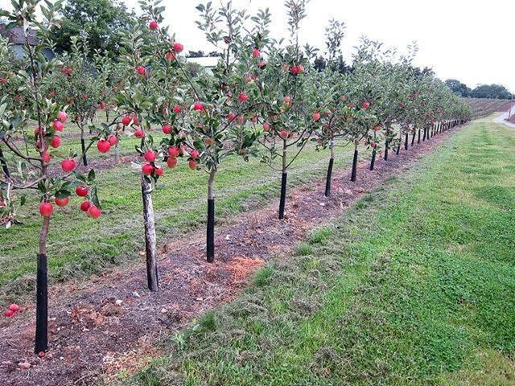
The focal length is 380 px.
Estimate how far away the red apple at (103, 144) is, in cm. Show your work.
Endpoints: (103, 138), (103, 153)
Real size ≈ 13.6 cm
Size in pixels = 153 - 138 = 15 px
Depth = focal length * real size / size in pixels = 380 * 13.6 / 15 = 344.5 cm
